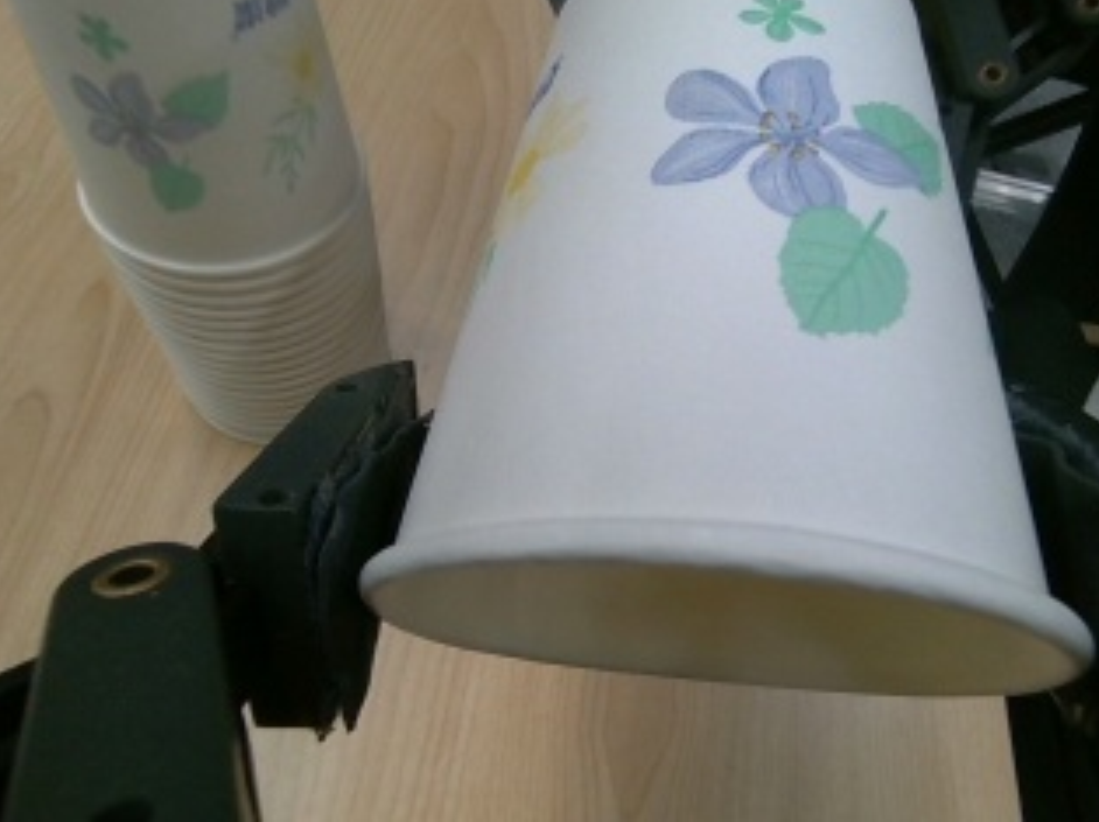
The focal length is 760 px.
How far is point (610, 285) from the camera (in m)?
0.069
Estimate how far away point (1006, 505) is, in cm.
6.5
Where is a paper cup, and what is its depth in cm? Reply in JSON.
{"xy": [719, 501], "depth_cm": 5.7}
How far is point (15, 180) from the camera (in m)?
0.307
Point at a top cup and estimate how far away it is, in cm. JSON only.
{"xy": [183, 64], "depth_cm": 14.9}
